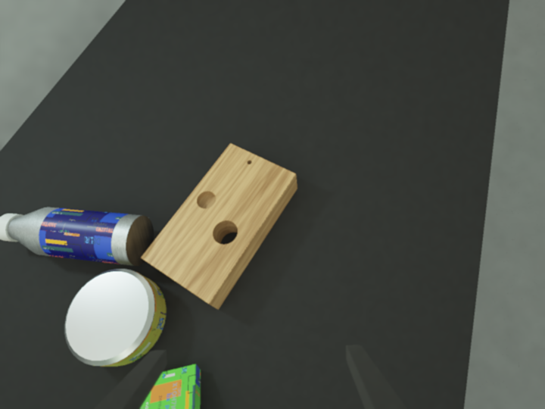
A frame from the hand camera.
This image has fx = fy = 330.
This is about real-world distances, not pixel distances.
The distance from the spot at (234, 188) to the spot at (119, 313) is 15.9 centimeters.
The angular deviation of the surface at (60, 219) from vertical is 76 degrees.
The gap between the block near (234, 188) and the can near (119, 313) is 1.3 centimeters.
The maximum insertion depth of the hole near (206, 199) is 0.8 centimeters.
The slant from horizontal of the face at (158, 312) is 90 degrees.
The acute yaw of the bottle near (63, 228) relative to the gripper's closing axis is 9 degrees.
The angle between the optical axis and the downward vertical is 27 degrees.
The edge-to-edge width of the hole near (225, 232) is 2.5 centimeters.
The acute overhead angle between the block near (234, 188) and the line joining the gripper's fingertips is 57 degrees.
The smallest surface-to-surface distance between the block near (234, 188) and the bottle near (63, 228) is 0.9 centimeters.
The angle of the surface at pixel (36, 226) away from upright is 82 degrees.
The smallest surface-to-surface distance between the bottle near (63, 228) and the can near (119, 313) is 0.6 centimeters.
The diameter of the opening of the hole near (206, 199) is 2.1 centimeters.
